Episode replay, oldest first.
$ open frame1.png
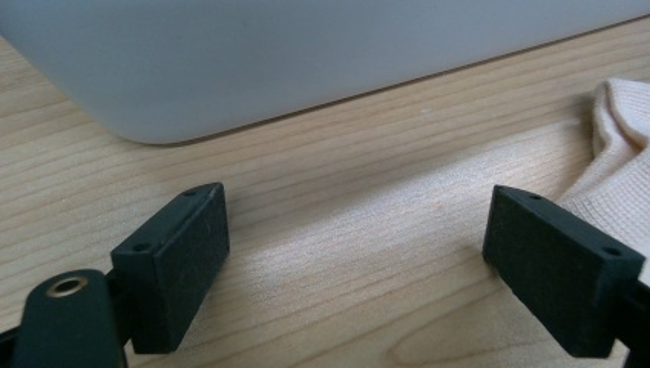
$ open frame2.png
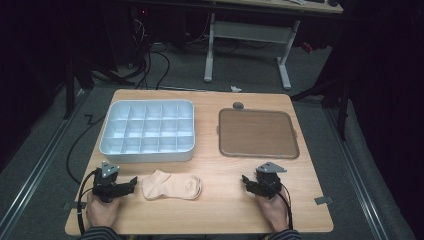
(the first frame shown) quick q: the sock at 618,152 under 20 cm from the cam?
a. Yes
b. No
a
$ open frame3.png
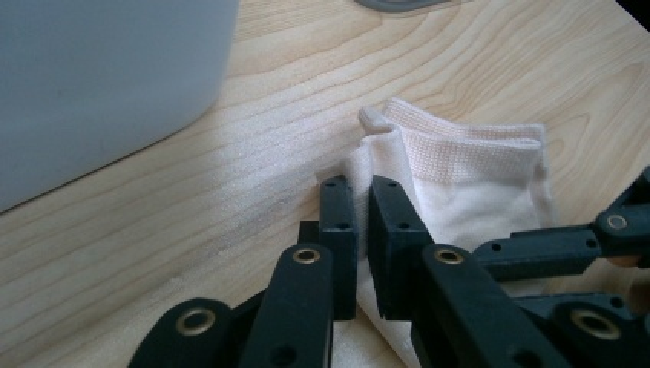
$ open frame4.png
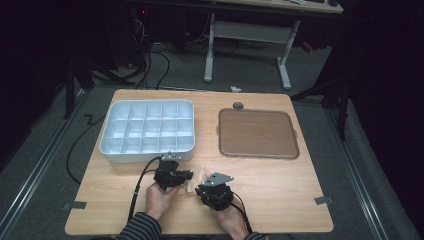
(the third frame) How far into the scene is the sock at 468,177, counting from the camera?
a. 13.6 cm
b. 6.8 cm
a
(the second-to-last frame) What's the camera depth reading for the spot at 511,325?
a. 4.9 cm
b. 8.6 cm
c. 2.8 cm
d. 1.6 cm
a
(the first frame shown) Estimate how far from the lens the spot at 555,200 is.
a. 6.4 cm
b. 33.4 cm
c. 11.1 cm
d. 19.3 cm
c
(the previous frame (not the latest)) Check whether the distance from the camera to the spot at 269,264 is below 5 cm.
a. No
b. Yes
a
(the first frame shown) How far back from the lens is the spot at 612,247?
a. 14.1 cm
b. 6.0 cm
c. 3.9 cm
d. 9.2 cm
b
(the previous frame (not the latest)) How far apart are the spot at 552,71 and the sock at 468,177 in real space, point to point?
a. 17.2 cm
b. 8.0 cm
a
